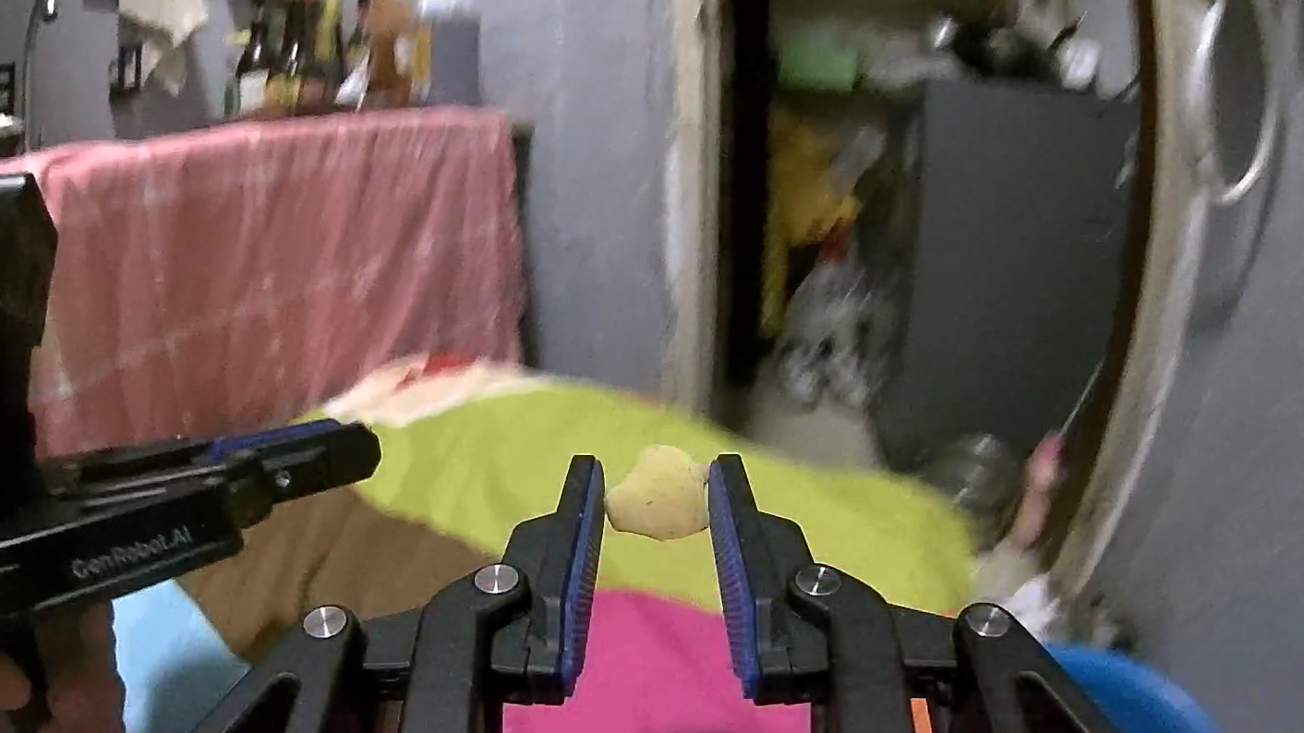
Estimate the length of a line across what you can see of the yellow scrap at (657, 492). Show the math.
Actual size ≈ 2.1 cm
Edge pixels: (657, 445), (657, 540)
Size in pixels = 540 - 445 = 95 px
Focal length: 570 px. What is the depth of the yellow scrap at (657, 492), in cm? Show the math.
Depth = focal length × actual size / size in pixels = 570 × 2.1 / 95 = 12.6 cm
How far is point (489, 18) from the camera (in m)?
0.731
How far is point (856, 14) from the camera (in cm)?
161.6
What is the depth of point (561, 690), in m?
0.061
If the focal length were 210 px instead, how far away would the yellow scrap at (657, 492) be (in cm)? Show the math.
Depth = focal length × actual size / size in pixels = 210 × 2.1 / 95 = 4.6 cm
